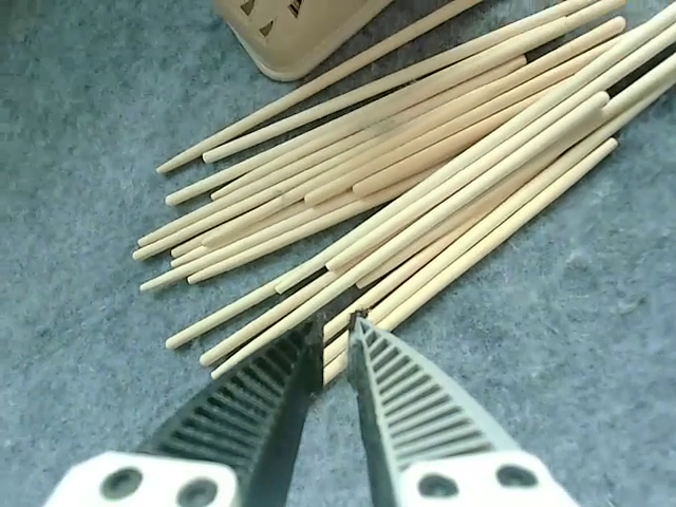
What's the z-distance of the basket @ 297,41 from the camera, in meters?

0.209

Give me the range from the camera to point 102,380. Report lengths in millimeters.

240

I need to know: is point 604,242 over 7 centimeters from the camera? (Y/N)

Y

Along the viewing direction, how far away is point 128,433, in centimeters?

23.1

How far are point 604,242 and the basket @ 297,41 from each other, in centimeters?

15.0

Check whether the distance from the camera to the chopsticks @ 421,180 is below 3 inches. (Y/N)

N

